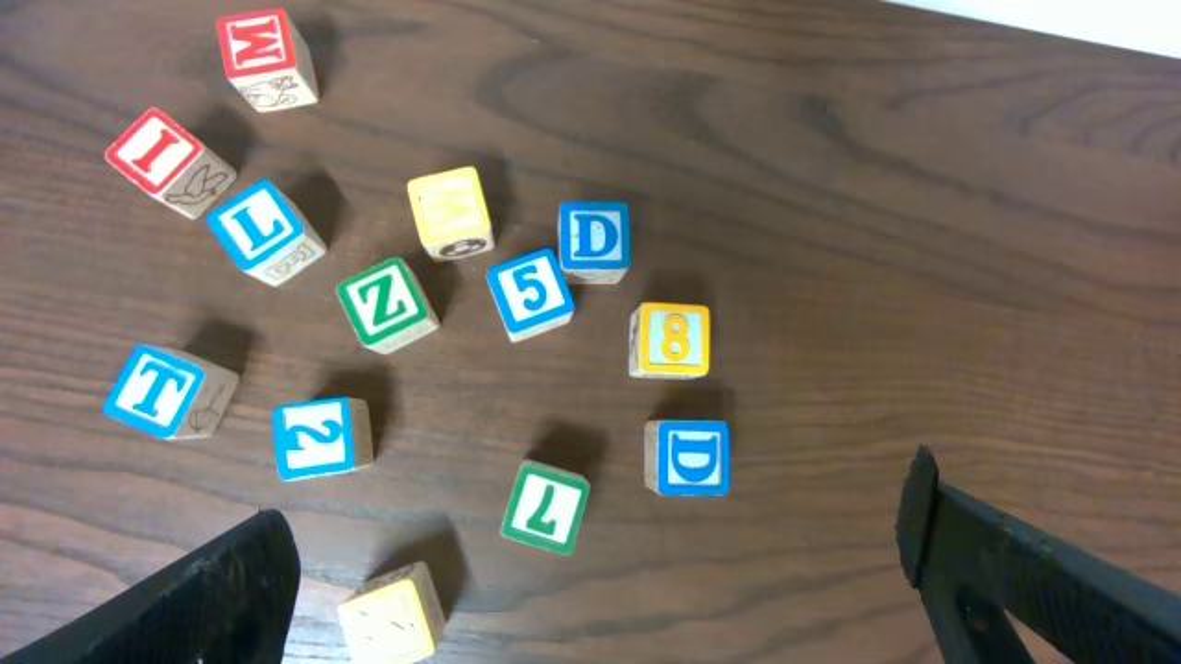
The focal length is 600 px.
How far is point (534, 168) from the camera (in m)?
0.30
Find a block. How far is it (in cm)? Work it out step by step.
Pixel: (157, 155)
Edges: (148, 193), (193, 137)
Size in the image = √((193 - 148)² + (193 - 137)²) = 72 px
Actual size ≈ 3.0 cm
Depth = focal length · actual size / size in the image = 600 · 3.0 / 72 = 25.0 cm
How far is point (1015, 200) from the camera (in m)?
0.32
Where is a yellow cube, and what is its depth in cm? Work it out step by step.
Pixel: (449, 205)
Edges: (440, 174), (461, 256)
Size in the image = √((461 - 440)² + (256 - 174)²) = 85 px
Actual size ≈ 3.7 cm
Depth = focal length · actual size / size in the image = 600 · 3.7 / 85 = 26.1 cm
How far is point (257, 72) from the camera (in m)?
0.26
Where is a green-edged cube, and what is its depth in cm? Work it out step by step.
Pixel: (550, 491)
Edges: (535, 547), (557, 469)
Size in the image = √((557 - 535)² + (547 - 469)²) = 81 px
Actual size ≈ 3.2 cm
Depth = focal length · actual size / size in the image = 600 · 3.2 / 81 = 23.7 cm
